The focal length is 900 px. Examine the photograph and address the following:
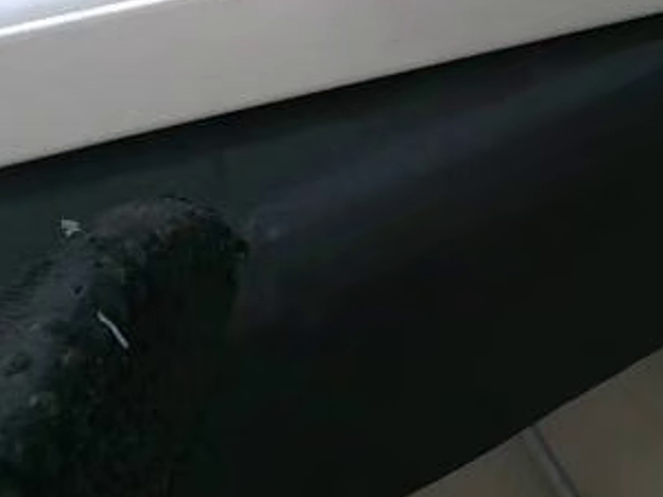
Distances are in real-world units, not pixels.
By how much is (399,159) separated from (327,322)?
3.9 cm

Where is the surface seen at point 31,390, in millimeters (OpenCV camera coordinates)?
(-20, 9, 67)

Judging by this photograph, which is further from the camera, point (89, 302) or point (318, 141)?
point (318, 141)

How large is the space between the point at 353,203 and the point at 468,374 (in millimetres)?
62

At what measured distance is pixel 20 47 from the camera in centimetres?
18.1

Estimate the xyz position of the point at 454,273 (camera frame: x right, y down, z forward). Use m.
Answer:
(0.028, 0.006, 0.213)

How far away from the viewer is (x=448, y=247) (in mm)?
209

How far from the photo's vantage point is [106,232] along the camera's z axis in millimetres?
86

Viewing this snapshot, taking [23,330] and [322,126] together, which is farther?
[322,126]

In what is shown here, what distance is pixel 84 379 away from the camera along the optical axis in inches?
2.78

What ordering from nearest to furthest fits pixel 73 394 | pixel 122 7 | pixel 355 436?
pixel 73 394, pixel 122 7, pixel 355 436

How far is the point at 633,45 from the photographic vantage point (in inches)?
8.37

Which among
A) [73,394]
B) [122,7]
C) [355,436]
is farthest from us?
[355,436]

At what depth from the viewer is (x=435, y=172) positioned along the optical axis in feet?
0.669

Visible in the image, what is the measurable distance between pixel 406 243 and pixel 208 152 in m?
0.048

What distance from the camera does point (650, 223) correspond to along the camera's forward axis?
0.233 metres

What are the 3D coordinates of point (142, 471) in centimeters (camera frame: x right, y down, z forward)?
(-1.5, 1.8, 7.9)

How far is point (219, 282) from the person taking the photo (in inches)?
3.86

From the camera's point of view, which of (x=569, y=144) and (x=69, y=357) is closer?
(x=69, y=357)

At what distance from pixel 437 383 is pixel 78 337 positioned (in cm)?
16.8

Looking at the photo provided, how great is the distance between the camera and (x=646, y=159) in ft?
0.719

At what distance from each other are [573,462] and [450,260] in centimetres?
71.8
